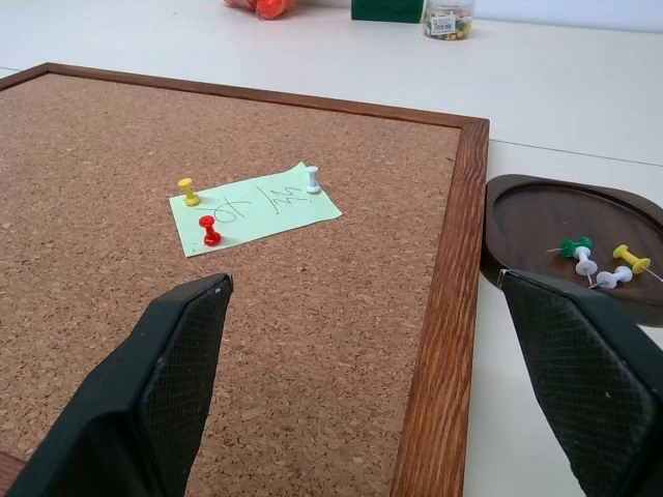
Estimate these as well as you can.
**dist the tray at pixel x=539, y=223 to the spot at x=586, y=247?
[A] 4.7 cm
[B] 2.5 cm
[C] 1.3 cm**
[B]

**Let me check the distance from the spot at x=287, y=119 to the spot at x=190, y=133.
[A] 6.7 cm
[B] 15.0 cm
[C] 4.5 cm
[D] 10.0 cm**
[A]

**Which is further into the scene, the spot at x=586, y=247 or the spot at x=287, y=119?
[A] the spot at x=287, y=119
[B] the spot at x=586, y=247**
[A]

